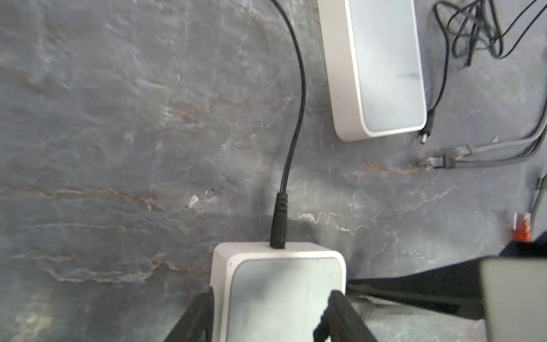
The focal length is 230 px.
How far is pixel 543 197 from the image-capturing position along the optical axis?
364 mm

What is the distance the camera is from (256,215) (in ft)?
0.428

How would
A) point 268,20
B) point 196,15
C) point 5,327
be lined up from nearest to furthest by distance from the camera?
1. point 5,327
2. point 196,15
3. point 268,20

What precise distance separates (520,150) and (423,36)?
23.7 cm

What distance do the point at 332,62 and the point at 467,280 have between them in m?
0.132

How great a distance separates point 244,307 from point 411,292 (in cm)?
9.1

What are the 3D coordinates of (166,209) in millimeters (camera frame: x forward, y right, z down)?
(108, -50, 17)

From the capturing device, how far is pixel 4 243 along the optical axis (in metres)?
0.081

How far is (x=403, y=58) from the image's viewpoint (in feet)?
0.540

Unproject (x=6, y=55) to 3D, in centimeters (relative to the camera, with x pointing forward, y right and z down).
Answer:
(8.3, -9.8, -3.9)

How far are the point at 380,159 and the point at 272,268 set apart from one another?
120 mm

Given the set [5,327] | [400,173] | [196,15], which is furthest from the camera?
[400,173]

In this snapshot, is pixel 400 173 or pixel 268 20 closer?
pixel 268 20

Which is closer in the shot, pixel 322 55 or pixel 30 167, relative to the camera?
pixel 30 167

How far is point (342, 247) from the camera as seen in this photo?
16.1 centimetres

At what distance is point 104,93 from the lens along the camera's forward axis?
9.8 centimetres

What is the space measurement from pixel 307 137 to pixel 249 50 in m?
0.058

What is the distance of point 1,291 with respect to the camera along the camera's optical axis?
3.16 inches

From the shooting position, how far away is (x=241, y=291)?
4.00 inches

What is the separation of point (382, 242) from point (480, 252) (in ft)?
0.532

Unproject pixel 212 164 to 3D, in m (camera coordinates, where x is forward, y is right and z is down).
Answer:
(0.119, -0.031, -0.003)

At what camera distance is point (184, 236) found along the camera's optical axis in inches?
4.39

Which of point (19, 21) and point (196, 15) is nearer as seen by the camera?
point (19, 21)
